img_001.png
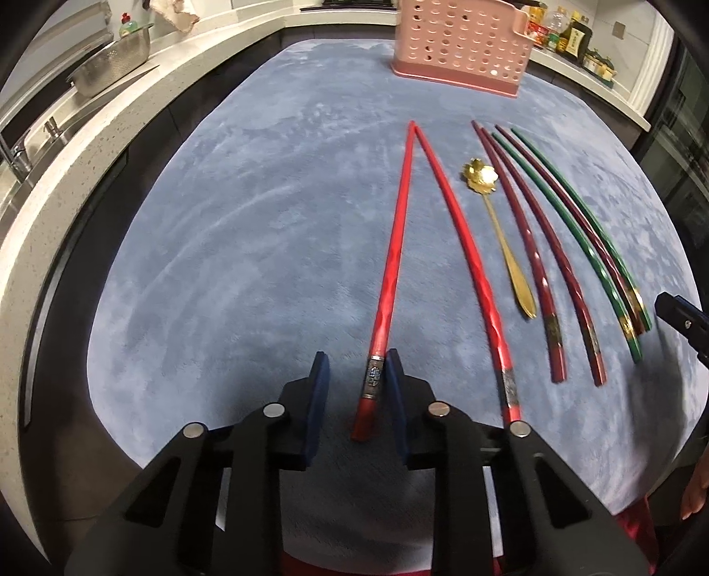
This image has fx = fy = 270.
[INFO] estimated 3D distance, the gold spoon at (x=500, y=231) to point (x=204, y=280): 19 centimetres
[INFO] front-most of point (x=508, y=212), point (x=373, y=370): point (x=373, y=370)
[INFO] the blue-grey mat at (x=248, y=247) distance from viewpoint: 15 centimetres
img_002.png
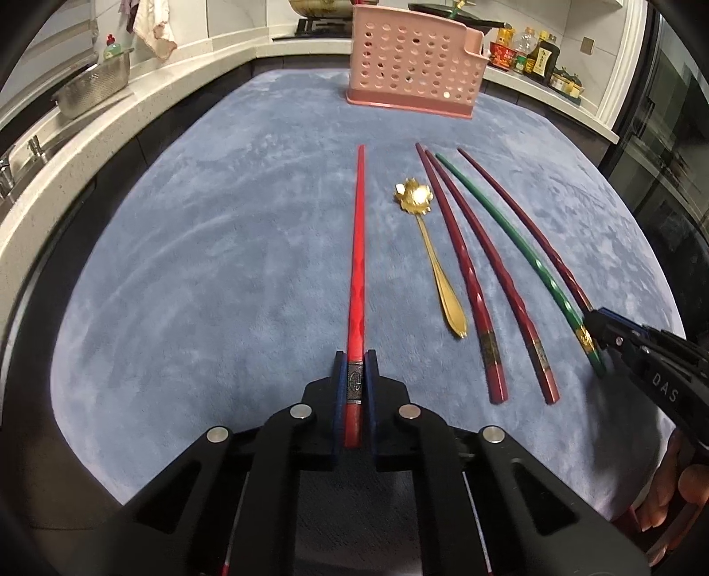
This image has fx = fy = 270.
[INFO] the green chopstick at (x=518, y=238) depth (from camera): 18 centimetres
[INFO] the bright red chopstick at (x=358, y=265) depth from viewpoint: 16 centimetres
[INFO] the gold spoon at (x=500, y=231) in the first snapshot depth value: 16 centimetres
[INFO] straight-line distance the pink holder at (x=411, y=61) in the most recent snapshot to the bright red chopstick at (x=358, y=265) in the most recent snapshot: 29 centimetres
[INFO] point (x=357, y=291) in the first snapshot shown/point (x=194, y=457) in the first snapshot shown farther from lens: point (x=357, y=291) in the first snapshot shown
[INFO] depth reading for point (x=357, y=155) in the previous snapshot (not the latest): 19 centimetres
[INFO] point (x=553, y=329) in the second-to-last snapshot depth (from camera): 12 centimetres
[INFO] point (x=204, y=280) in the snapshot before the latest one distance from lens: 14 centimetres
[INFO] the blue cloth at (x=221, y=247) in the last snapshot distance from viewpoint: 16 centimetres
